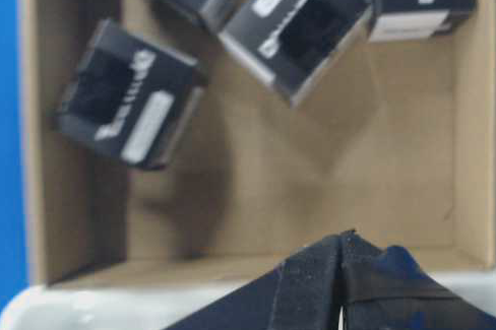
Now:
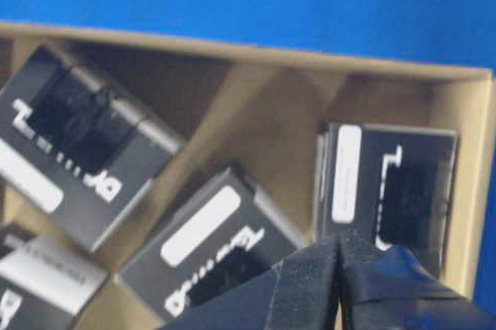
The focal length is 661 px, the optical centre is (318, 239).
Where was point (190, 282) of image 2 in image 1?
[278, 31]
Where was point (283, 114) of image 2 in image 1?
out of view
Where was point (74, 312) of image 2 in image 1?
[191, 64]
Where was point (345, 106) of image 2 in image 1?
out of view
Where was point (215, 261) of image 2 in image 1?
[295, 11]
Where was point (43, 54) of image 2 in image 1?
out of view
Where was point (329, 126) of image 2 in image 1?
out of view
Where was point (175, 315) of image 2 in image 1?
[268, 58]
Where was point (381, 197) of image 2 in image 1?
out of view
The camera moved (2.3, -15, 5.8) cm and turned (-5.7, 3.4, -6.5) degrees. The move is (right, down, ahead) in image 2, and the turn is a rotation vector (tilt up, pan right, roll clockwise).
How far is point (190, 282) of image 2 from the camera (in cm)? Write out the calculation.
Match in image 1: (278, 31)
Lens distortion: small
Corrected for the turn = (278, 31) rotated by (5.7, -3.4, 6.5) degrees = (265, -51)
Shift in y = -51 - 282 = -333 px
Pixels from centre = -51 - 239 = -290 px
Depth = (focal length × move down - pixels from centre × move ahead) / shift = (661 × (-15) - (-290) × 5.8) / (-333) = (-9915 - (-1682)) / (-333) = -8233 / (-333) = 24.7 cm
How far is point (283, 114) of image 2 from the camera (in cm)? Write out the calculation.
Match in image 1: out of view, so can't triangulate
Depth ≈ 28.8 cm
